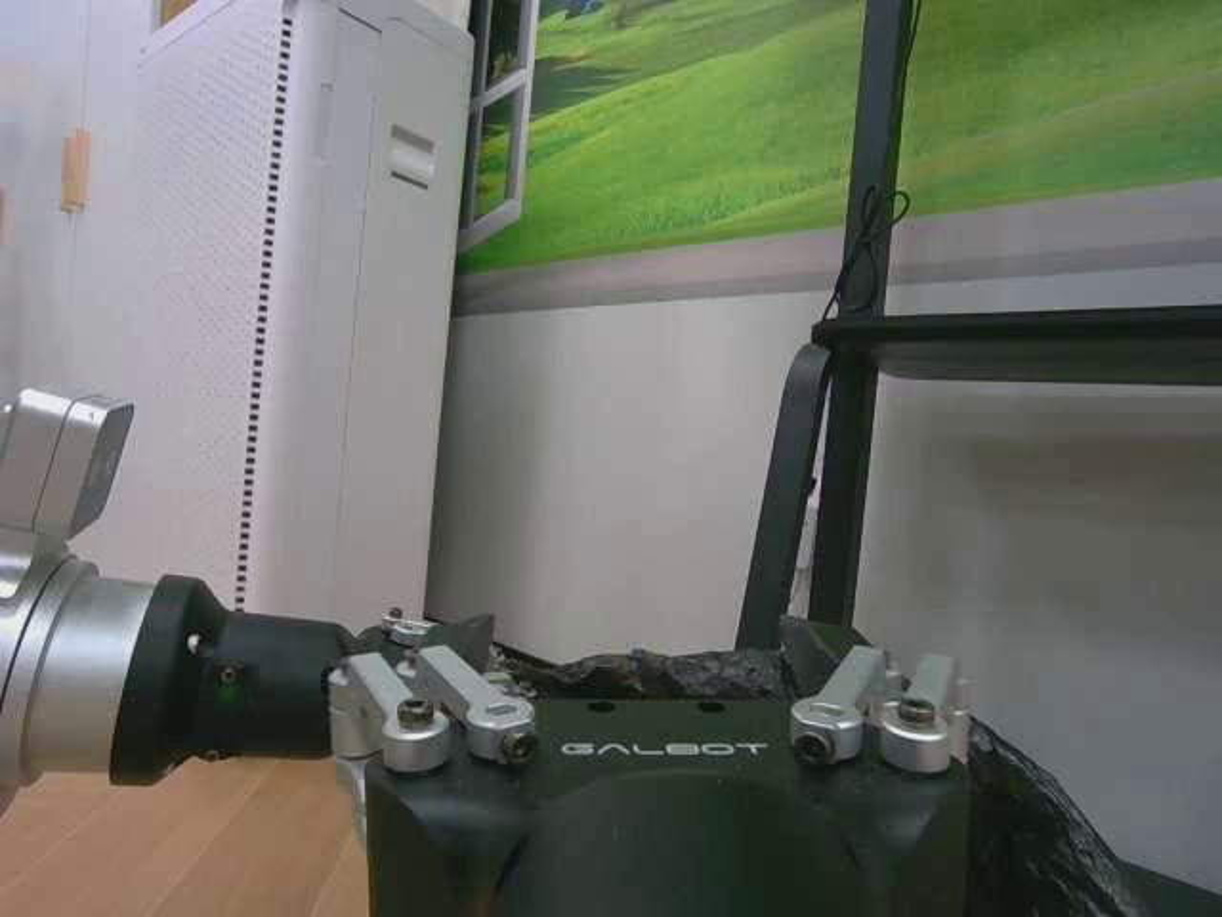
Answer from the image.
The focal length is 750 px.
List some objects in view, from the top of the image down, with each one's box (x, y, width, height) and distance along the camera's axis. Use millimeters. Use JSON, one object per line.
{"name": "green landscape mural", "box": [460, 0, 762, 271], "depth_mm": 1209}
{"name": "black metal shelf", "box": [811, 306, 411, 80], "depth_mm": 548}

